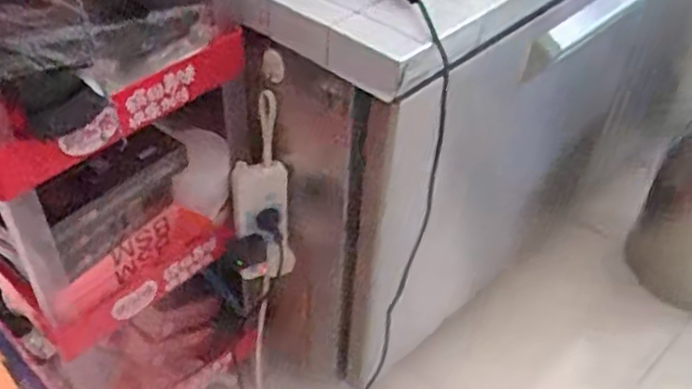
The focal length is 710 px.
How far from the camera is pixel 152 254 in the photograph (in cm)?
98.3

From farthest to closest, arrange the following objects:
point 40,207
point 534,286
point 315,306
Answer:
point 534,286, point 315,306, point 40,207

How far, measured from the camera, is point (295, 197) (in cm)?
113.5

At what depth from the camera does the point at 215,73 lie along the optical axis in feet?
3.247

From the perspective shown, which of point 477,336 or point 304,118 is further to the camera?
point 477,336

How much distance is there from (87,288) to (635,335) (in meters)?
1.231

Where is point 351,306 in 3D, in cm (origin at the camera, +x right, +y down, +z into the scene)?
(0.8, 19.6, 123.7)

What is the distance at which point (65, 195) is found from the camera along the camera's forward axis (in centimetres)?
80.7

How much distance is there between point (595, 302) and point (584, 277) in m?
0.072

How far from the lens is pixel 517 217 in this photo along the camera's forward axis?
5.176 feet

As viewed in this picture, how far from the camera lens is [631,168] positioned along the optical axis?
4.727 ft

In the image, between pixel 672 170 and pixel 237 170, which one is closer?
pixel 237 170

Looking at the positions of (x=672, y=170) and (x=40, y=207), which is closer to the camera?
(x=40, y=207)

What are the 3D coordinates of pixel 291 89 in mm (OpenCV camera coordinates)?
(-74, -139, 944)

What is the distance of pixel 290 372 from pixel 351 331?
17.5 centimetres

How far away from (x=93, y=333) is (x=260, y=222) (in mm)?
288

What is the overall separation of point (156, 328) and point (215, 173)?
12.55 inches

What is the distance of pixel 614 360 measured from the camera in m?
1.686

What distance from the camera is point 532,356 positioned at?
1757 millimetres

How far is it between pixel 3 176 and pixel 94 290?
28.4cm

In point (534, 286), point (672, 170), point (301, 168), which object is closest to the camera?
point (301, 168)

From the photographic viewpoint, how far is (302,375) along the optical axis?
133.3 centimetres

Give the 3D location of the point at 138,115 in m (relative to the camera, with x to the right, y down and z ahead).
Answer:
(-0.243, -0.092, 0.809)
